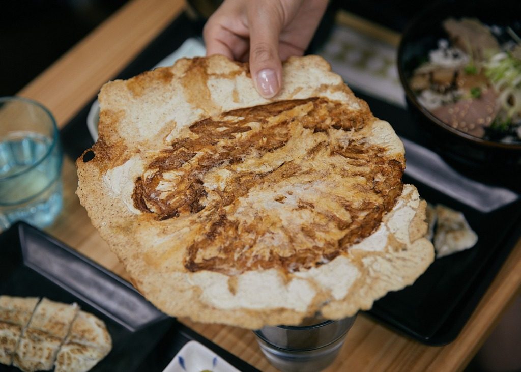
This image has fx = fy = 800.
Judging by the image, how wide do you think the large fried fugu chip is? In metres, please. Leave out the unit.
0.210
